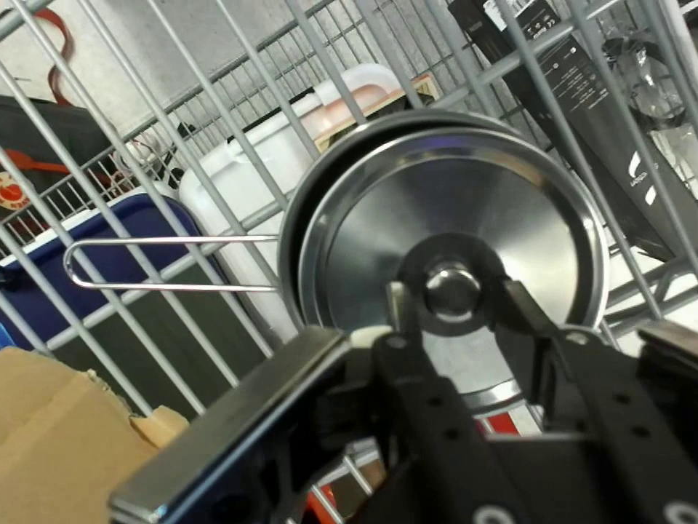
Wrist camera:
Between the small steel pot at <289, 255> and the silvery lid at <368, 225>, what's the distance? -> about 2.9 cm
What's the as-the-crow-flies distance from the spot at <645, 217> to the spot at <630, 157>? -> about 7.9 cm
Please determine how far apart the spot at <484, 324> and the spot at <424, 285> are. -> about 2.5 cm
